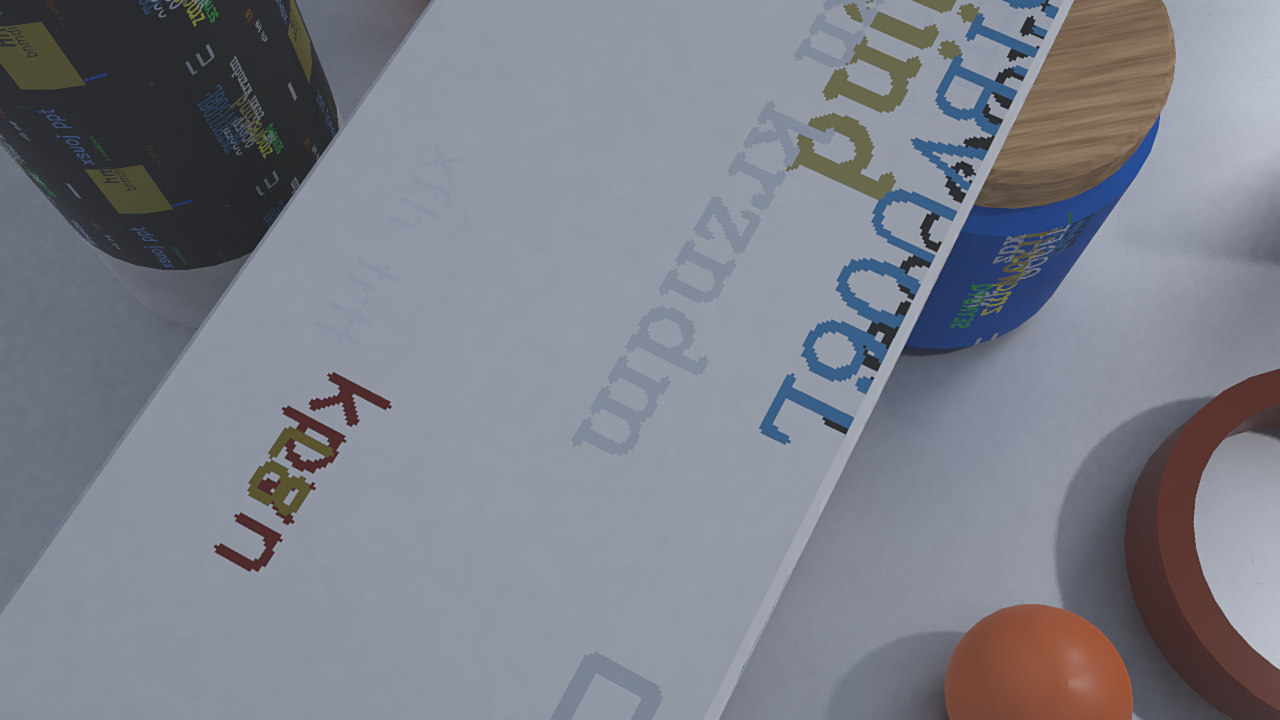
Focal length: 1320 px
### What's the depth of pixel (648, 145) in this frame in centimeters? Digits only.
12.9

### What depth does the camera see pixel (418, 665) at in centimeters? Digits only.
11.1

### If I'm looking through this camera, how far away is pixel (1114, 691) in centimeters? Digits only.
29.7

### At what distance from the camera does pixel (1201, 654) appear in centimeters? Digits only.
31.9

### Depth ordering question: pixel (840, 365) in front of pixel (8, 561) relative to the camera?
yep

